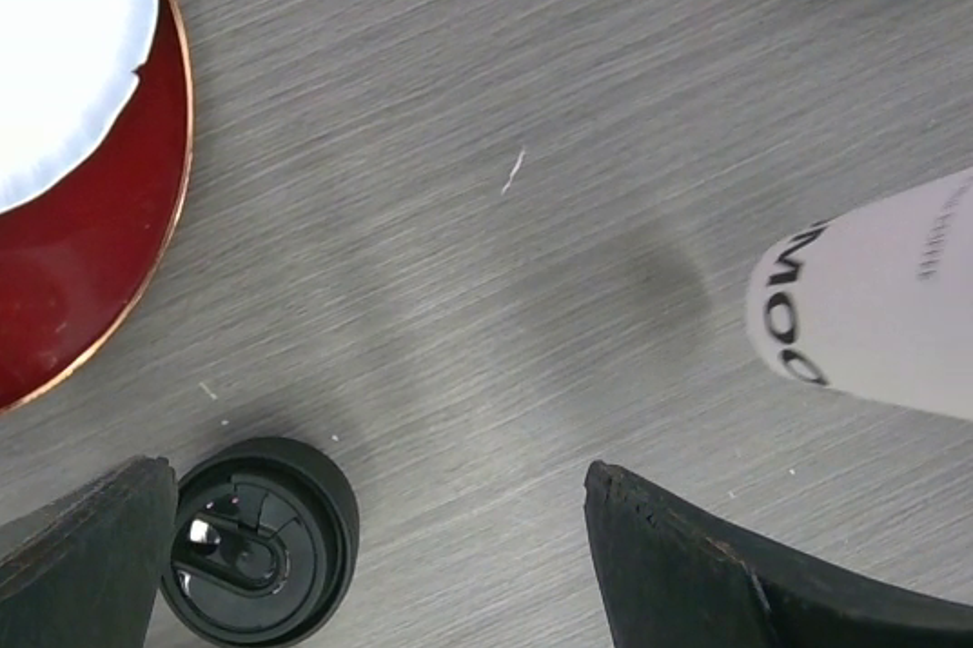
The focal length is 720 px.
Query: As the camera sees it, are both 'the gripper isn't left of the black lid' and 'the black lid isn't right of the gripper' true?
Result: yes
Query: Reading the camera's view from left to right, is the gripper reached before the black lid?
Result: no
